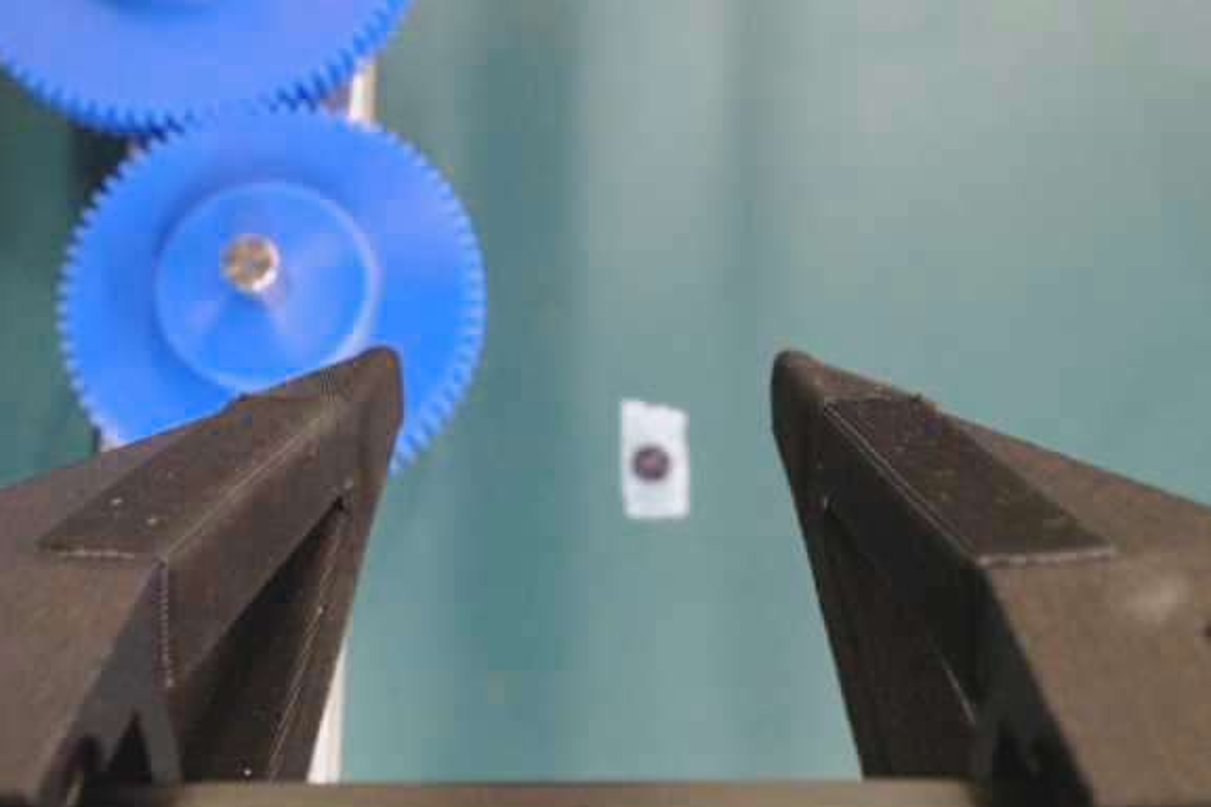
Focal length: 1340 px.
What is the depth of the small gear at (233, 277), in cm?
32.1
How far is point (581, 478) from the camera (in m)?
0.357
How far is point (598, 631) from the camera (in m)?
0.340
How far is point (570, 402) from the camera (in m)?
0.365
